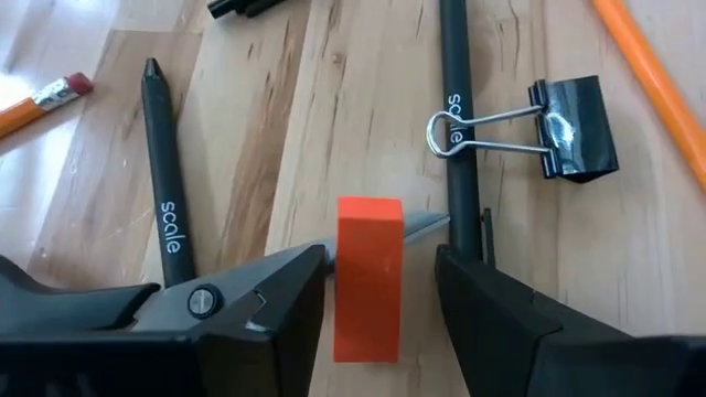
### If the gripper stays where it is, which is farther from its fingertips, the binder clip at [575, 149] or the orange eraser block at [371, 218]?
The binder clip

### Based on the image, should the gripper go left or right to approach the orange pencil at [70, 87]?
Left

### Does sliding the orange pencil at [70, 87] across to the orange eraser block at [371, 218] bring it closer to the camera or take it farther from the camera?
Closer

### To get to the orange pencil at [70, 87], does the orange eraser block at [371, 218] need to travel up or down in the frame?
Up

